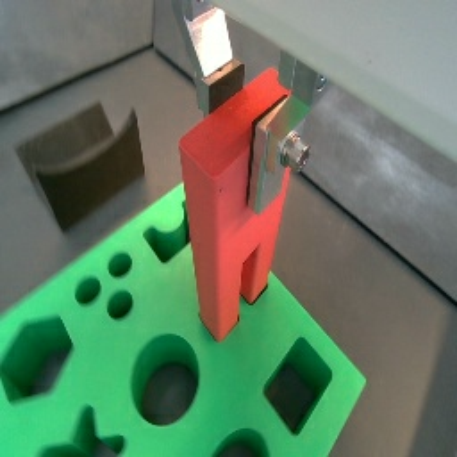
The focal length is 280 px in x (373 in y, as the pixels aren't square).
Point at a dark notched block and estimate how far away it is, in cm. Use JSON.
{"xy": [79, 165], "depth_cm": 30.8}
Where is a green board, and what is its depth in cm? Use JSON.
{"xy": [93, 397], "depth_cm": 20.6}
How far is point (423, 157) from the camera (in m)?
0.337
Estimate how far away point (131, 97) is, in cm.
47.8
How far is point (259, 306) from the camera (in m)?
0.251
